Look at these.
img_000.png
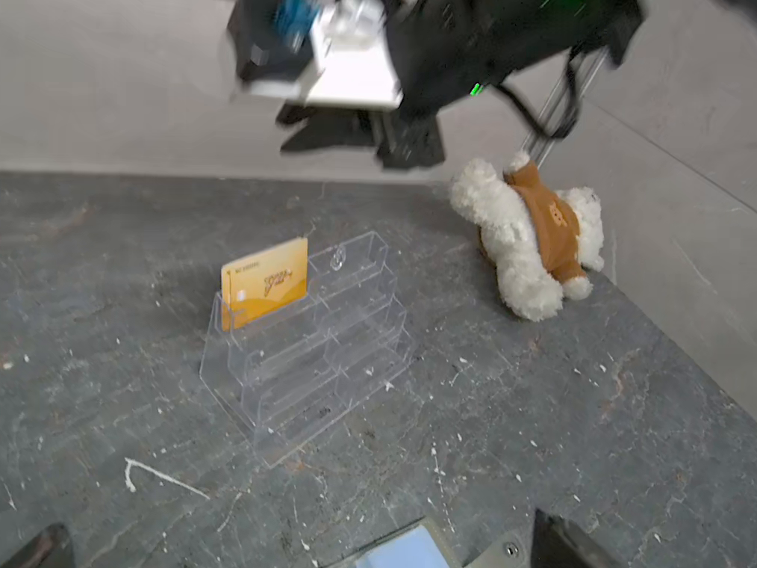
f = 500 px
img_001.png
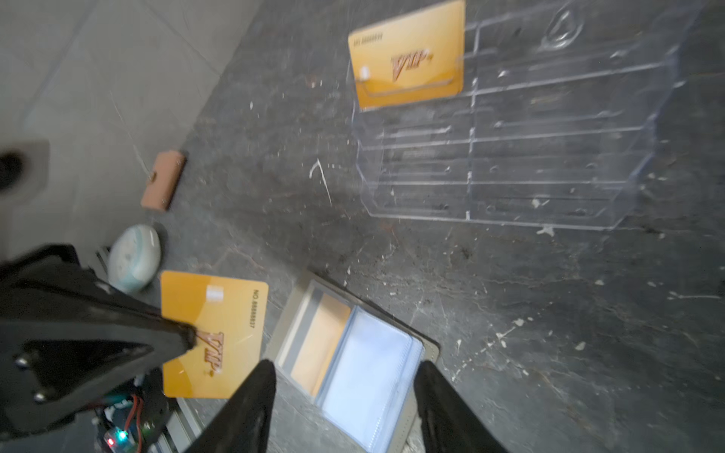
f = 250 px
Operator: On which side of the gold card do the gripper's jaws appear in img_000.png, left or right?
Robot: right
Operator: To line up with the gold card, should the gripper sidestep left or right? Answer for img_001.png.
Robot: left
